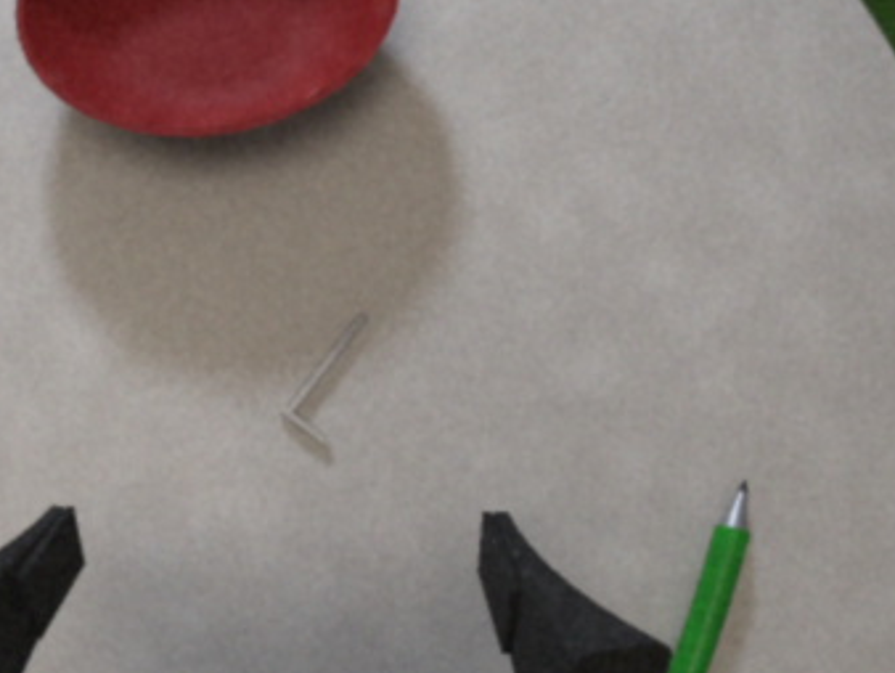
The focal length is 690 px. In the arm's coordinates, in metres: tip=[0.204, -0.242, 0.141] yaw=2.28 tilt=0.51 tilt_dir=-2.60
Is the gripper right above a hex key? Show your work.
Hex key: at (316, 380)
Where the gripper would land: (277, 532)
Gap right in the image ≈ 0.013 m
Gap up in the image ≈ 0.047 m
Image right, in the arm's axes = (cos(yaw), sin(yaw)) = (cos(2.28), sin(2.28)) = (-0.651, 0.759)
Image up, in the arm's axes = (-sin(yaw), cos(yaw)) = (-0.759, -0.651)
Move = gap right × image right + gap up × image up = 0.013 × (-0.651, 0.759) + 0.047 × (-0.759, -0.651) = (-0.044, -0.021) m
New position = tip + move = (0.204, -0.242) + (-0.044, -0.021) = (0.160, -0.263) m
Distance to move = √((-0.044)² + (-0.021)²) = 0.049 m
Lined up (within 0.02 m)? 0.049 ≥ 0.02, so no
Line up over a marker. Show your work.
Marker: at (705, 613)
Where the gripper would land: (277, 532)
Gap right in the image ≈ 0.140 m
Gap up in the image ≈ -0.037 m
Image right, in the arm's axes = (cos(yaw), sin(yaw)) = (cos(2.28), sin(2.28)) = (-0.651, 0.759)
Image up, in the arm's axes = (-sin(yaw), cos(yaw)) = (-0.759, -0.651)
Move = gap right × image right + gap up × image up = 0.140 × (-0.651, 0.759) + (-0.037) × (-0.759, -0.651) = (-0.063, 0.130) m
New position = tip + move = (0.204, -0.242) + (-0.063, 0.130) = (0.141, -0.112) m
Distance to move = √((-0.063)² + 0.130²) = 0.144 m
Already lined up (within 0.02 m)? 0.144 ≥ 0.02, so no
